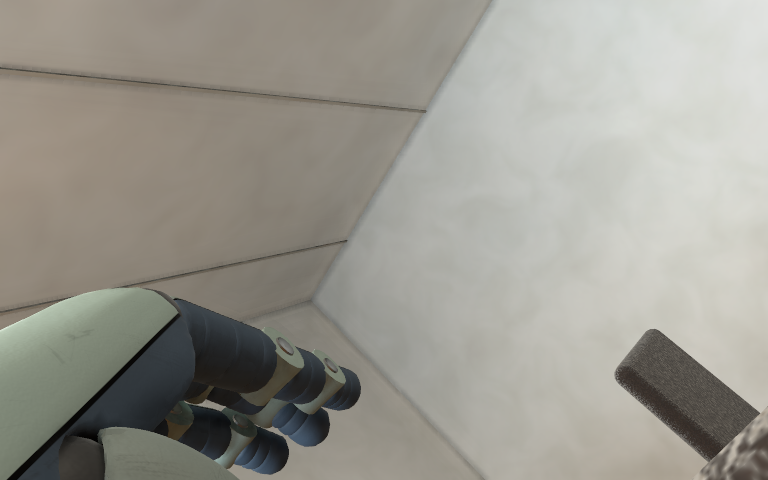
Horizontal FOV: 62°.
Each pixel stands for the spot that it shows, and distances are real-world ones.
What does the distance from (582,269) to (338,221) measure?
1.634m

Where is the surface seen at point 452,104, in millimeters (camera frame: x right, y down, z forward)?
(440, -871, 4131)

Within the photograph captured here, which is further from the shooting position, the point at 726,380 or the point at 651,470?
the point at 651,470

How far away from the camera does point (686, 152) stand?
343.6cm

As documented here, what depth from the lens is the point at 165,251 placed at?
126.23 inches

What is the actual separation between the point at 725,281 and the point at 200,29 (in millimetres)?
2878

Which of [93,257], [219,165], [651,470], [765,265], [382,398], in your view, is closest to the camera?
[93,257]

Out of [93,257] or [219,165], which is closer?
[93,257]

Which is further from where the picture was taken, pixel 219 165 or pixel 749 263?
pixel 749 263

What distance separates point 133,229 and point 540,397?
2.623 metres

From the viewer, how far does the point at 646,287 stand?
3.629 m

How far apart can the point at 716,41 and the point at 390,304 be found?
2564 millimetres

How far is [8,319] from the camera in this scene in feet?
8.937

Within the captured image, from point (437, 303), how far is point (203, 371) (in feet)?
14.035

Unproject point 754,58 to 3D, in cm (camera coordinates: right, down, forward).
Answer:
(185.7, -91.0, 322.0)

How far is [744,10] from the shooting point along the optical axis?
10.558ft

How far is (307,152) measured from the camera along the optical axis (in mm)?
3544

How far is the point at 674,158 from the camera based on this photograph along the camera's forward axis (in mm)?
3471

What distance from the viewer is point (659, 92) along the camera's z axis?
347.2 centimetres

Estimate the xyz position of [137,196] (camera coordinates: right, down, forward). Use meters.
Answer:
(-1.072, -0.189, 2.794)

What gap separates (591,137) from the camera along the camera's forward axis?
369.1 cm

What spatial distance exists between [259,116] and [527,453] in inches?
106.89

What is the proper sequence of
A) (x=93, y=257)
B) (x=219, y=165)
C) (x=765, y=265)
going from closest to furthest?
(x=93, y=257)
(x=219, y=165)
(x=765, y=265)
